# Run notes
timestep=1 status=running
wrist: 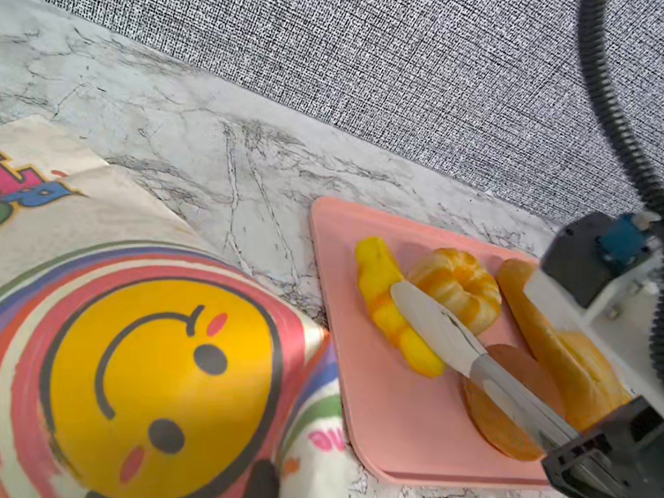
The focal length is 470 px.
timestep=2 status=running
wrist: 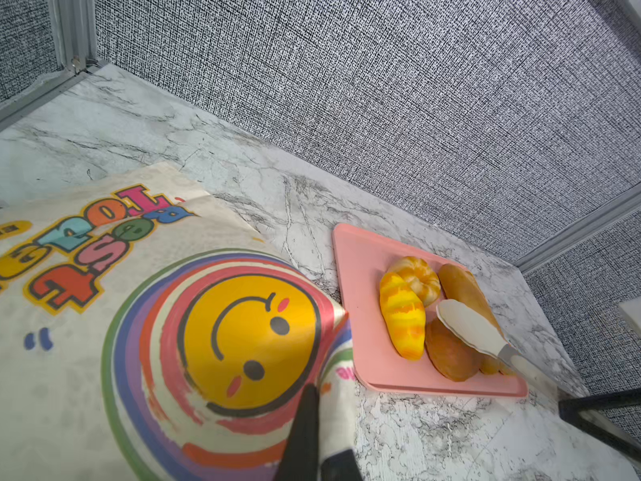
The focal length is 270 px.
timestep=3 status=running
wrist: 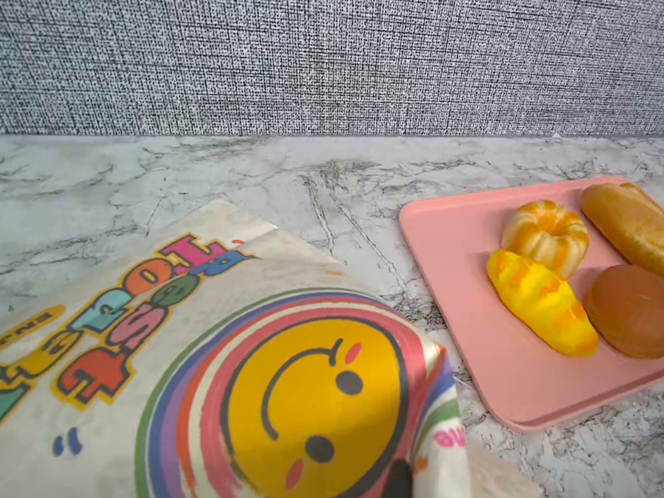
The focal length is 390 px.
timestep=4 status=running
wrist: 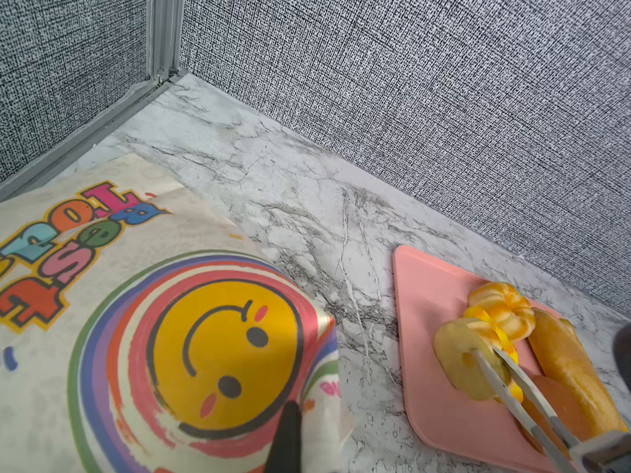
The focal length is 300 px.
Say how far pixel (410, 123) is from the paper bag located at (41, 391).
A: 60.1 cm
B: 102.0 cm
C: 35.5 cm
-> A
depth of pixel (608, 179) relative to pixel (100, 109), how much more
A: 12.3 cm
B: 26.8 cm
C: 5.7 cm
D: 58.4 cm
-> A
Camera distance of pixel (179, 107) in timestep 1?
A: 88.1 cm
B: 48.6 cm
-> B
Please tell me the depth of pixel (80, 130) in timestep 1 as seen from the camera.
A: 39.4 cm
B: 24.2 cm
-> A
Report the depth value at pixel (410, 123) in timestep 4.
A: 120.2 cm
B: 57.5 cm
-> B
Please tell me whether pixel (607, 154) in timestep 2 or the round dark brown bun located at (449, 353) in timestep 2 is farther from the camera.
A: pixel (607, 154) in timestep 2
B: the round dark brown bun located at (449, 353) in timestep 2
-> A
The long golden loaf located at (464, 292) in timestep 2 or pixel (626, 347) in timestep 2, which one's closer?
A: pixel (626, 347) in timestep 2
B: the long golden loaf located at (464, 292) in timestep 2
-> B
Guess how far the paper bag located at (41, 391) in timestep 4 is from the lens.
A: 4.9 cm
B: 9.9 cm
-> B
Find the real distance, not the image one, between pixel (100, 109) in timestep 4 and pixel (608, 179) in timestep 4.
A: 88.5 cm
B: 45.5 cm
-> A
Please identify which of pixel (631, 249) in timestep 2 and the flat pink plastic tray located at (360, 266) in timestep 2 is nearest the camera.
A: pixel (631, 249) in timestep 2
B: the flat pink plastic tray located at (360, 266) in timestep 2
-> B
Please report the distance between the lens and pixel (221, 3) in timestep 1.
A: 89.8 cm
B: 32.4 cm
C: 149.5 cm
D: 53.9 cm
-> D
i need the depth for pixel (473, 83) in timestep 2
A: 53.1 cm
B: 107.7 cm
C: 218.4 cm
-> A
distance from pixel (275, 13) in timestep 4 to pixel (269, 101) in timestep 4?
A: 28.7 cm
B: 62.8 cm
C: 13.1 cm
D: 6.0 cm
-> C
